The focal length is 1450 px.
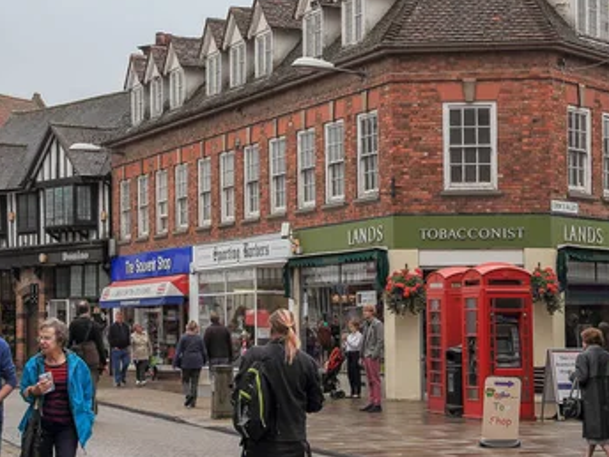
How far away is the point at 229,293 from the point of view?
126ft

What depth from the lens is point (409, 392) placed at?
30358 mm

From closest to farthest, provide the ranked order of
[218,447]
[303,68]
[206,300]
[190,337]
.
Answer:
[218,447], [190,337], [303,68], [206,300]

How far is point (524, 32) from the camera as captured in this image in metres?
30.3

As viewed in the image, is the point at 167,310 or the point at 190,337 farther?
the point at 167,310

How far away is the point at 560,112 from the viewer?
3079 cm

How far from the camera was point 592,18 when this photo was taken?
3257cm

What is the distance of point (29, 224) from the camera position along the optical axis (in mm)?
51520

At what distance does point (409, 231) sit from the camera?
30.4 m

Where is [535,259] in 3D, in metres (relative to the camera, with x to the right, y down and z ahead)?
(4.85, 0.65, 30.46)

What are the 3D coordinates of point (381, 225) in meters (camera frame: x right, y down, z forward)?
(1.64, -0.06, 30.86)

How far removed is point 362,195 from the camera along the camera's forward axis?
104ft

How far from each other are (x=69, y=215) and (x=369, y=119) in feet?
62.8

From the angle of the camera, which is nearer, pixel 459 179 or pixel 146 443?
pixel 146 443

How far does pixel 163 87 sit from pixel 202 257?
21.2 ft

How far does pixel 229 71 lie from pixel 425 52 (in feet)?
33.4

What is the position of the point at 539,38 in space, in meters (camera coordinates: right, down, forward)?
(4.87, -3.95, 30.14)

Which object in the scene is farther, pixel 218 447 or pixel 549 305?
pixel 549 305

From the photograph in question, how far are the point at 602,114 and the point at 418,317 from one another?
21.4 feet

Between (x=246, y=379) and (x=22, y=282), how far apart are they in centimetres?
4343

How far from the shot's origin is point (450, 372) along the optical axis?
25330 millimetres

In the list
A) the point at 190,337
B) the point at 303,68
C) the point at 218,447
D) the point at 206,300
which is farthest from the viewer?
the point at 206,300

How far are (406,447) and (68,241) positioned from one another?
1208 inches
